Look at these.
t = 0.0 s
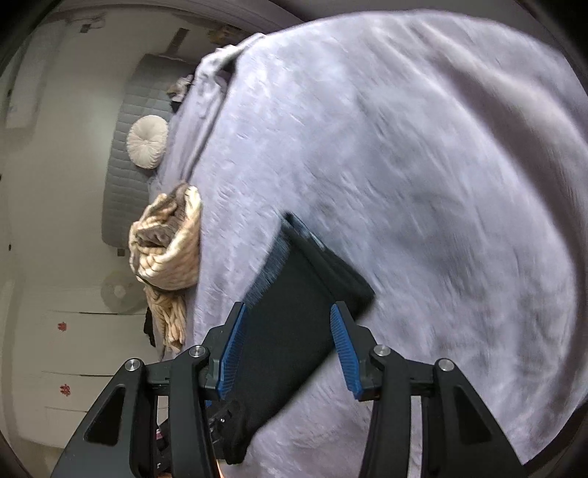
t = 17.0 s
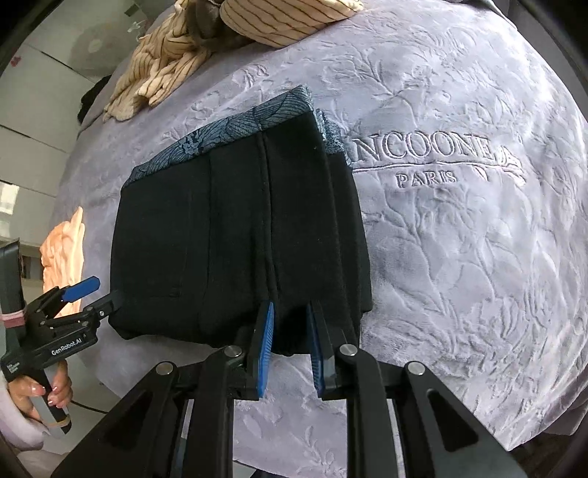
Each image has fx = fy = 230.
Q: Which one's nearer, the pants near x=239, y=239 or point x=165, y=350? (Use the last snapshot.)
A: Checking the pants near x=239, y=239 against point x=165, y=350, the one with less depth is the pants near x=239, y=239.
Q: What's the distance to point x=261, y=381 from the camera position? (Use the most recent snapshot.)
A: In camera coordinates, point x=261, y=381 has a depth of 0.067 metres.
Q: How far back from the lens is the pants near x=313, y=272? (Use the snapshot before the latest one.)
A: The camera is separated from the pants near x=313, y=272 by 0.220 metres.
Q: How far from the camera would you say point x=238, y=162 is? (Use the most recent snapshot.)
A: The camera is separated from point x=238, y=162 by 0.162 metres.
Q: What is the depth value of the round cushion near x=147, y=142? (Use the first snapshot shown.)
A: From where the picture was taken, the round cushion near x=147, y=142 is about 1.153 metres away.
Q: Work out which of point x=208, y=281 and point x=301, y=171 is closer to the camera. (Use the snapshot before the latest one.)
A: Of point x=208, y=281 and point x=301, y=171, the camera is closer to point x=301, y=171.
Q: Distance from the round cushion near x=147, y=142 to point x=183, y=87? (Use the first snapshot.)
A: The actual distance between point x=183, y=87 and the round cushion near x=147, y=142 is close to 0.427 metres.
